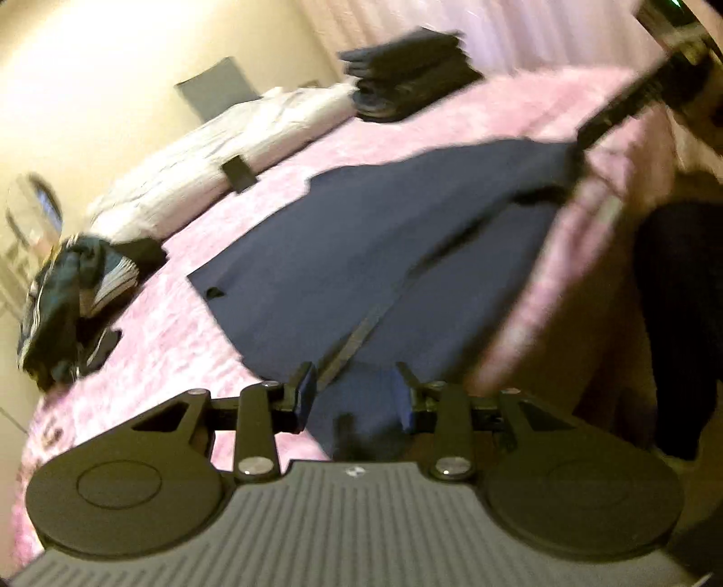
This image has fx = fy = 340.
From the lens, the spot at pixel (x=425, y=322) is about 20 centimetres away.
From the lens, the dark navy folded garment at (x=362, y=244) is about 30 centimetres away.
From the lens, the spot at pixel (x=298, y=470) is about 6 centimetres away.
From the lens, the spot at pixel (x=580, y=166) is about 24 centimetres away.
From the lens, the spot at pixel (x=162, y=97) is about 148 centimetres away.
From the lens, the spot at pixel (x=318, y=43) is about 186 centimetres away.
